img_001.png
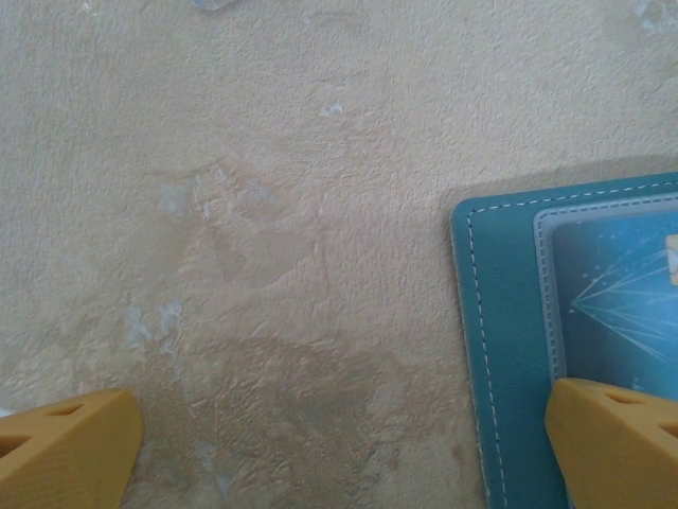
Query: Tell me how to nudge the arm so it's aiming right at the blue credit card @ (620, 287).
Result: 6.3 cm to the right, 2.5 cm up.
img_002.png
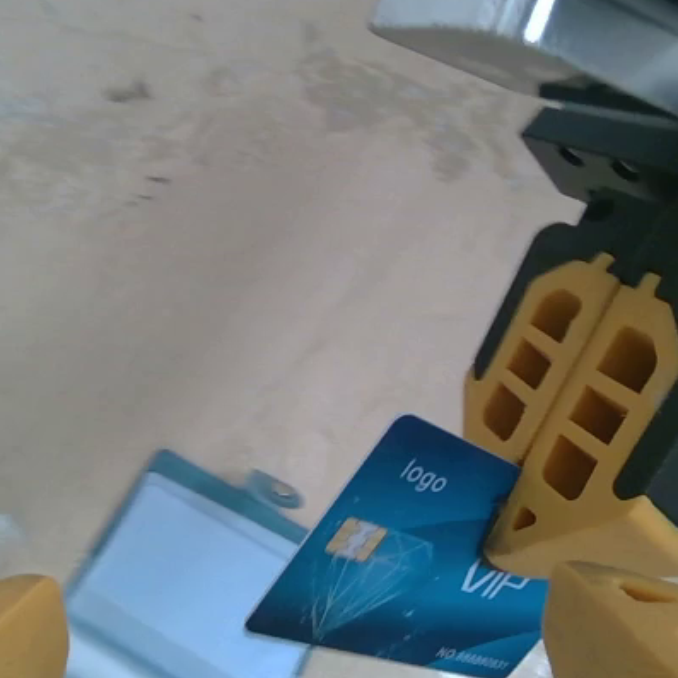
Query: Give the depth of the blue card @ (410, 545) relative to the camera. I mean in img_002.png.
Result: Around 13.2 cm.
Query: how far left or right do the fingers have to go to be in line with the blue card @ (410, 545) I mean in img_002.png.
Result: 2.3 cm to the right.
